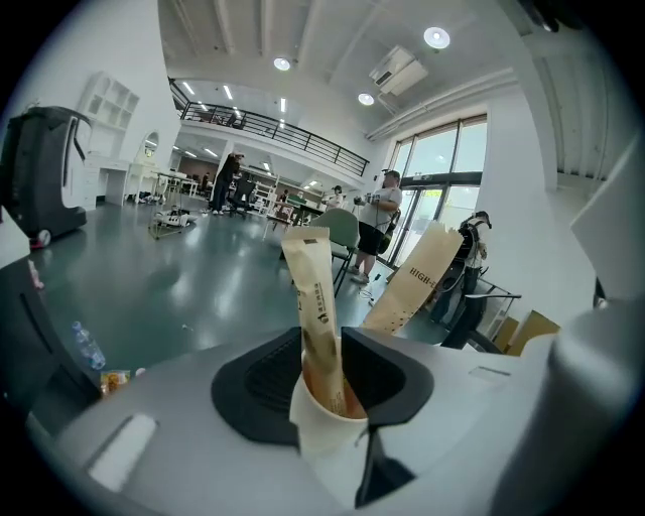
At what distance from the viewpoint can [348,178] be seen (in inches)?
224.44

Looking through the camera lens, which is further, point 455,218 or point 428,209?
point 428,209

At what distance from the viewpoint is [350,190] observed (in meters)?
6.616

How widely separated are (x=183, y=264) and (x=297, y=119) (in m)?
6.910

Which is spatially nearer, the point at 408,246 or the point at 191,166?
the point at 408,246

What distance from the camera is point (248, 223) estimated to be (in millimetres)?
3498

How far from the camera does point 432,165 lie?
317.6 centimetres

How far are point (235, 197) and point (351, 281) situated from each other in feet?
11.077

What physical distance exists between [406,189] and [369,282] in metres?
3.424

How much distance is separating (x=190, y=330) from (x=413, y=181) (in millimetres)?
5101

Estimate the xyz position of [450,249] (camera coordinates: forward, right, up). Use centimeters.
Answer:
(9.7, 10.0, 0.3)

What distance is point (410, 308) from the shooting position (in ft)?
0.353

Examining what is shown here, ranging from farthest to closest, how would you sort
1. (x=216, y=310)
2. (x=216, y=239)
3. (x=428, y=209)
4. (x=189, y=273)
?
(x=428, y=209), (x=216, y=239), (x=189, y=273), (x=216, y=310)

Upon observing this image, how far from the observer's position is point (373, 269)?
321.6cm

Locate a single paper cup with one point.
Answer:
(329, 433)

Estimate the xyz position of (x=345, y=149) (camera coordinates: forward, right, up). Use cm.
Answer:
(532.3, 95.6, 411.1)

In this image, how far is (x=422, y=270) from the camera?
0.105m

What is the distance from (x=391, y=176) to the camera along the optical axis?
198.5cm
